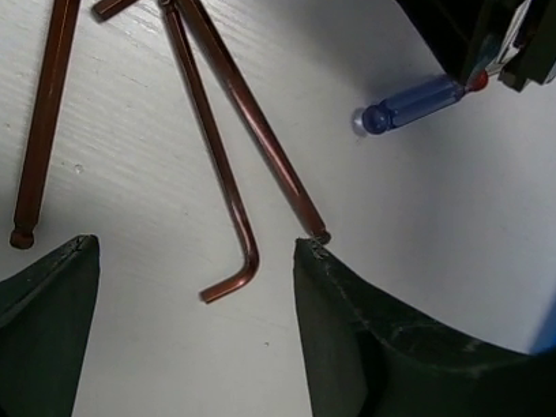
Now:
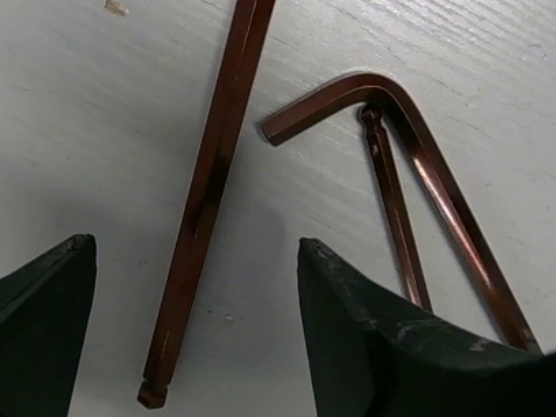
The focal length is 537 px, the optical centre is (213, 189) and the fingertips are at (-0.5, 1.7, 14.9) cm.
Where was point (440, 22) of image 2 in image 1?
out of view
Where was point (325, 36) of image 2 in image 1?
out of view
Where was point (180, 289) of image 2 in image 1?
[40, 150]
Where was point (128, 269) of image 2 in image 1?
out of view
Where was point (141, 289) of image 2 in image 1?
[5, 149]
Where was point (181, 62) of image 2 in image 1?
out of view
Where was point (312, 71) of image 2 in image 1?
out of view
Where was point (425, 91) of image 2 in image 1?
out of view
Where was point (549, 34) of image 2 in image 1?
out of view
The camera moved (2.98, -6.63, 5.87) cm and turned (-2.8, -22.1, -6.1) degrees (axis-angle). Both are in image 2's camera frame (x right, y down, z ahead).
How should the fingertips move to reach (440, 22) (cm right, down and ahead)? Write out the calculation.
In image 1: out of view, so can't triangulate
Depth by eye ≈ 14.5 cm
Right of the camera = (x − centre x) × depth ÷ focal length = (440 − 213) × 14.5 ÷ 537 = 6.1 cm
Down from the camera = (y − centre y) × depth ÷ focal length = (22 − 189) × 14.5 ÷ 537 = -4.5 cm
Offset = (right, down, depth) − fingertips = (6.1, -4.5, 14.5) − (-0.5, 1.7, 14.9) = (6.6, -6.2, -0.4) cm
Between the fingers? no
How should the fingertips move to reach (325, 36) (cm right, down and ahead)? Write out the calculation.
In image 1: out of view, so can't triangulate
Depth by eye ≈ 14.9 cm
Right of the camera = (x − centre x) × depth ÷ focal length = (325 − 213) × 14.9 ÷ 537 = 3.1 cm
Down from the camera = (y − centre y) × depth ÷ focal length = (36 − 189) × 14.9 ÷ 537 = -4.2 cm
Offset = (right, down, depth) − fingertips = (3.1, -4.2, 14.9) − (-0.5, 1.7, 14.9) = (3.6, -5.9, 0.0) cm
Between the fingers? no
